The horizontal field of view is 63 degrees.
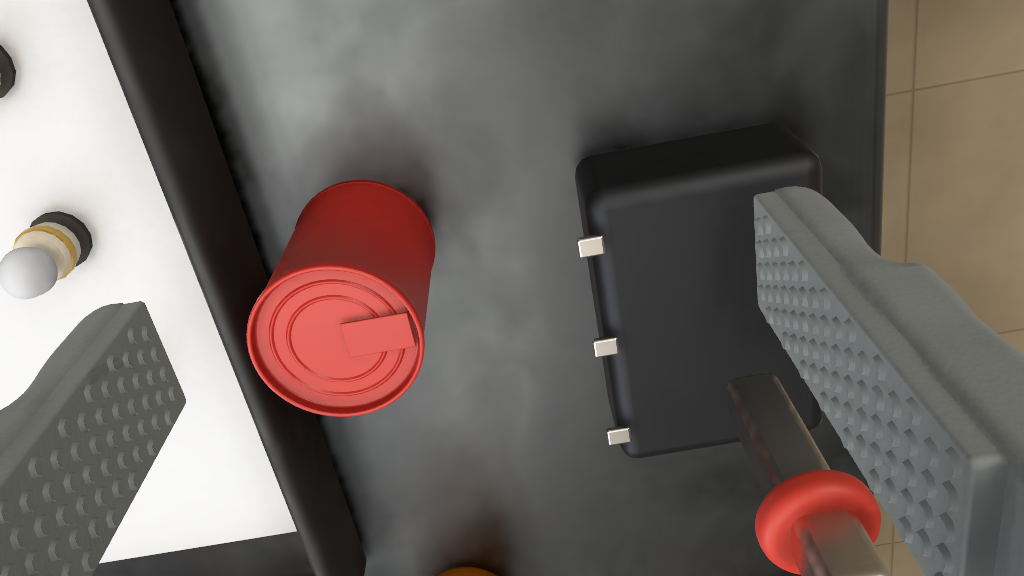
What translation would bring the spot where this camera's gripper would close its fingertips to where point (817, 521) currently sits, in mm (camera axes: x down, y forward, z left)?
(60, 77, -92)

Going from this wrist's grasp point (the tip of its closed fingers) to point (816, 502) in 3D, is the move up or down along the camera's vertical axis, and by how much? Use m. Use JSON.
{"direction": "down", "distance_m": 0.055}

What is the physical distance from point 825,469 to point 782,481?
1.3 centimetres

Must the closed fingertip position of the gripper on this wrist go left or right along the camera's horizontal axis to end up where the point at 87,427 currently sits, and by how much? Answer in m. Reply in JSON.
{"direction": "left", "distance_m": 0.051}

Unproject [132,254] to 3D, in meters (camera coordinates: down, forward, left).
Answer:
(-0.014, 0.352, 0.161)

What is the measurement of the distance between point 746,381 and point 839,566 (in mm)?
83

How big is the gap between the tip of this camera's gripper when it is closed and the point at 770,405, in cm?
15.8

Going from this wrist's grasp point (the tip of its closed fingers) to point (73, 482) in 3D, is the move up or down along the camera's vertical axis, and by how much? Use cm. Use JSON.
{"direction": "down", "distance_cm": 2.4}

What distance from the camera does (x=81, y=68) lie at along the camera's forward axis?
0.32 meters

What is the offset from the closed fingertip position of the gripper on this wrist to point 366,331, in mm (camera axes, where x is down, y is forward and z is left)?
(12, 145, 41)

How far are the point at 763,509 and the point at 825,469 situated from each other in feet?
0.08

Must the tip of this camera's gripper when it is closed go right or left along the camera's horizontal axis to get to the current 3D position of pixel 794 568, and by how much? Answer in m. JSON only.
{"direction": "right", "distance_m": 0.089}

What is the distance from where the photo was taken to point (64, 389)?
0.12m

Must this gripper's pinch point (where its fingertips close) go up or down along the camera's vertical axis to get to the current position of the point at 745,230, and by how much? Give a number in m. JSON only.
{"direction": "up", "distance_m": 0.024}

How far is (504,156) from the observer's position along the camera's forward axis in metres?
0.35

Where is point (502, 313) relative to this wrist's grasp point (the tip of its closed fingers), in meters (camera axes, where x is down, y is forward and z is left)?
(0.009, 0.238, -0.006)

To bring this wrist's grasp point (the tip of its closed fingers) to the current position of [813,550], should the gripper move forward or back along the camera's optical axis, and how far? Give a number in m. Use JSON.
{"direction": "forward", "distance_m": 0.069}

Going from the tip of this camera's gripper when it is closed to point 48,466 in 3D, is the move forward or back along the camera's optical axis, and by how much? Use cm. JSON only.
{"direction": "back", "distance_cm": 3.5}

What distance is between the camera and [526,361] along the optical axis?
1.301 feet

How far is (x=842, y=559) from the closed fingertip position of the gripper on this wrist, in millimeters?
131
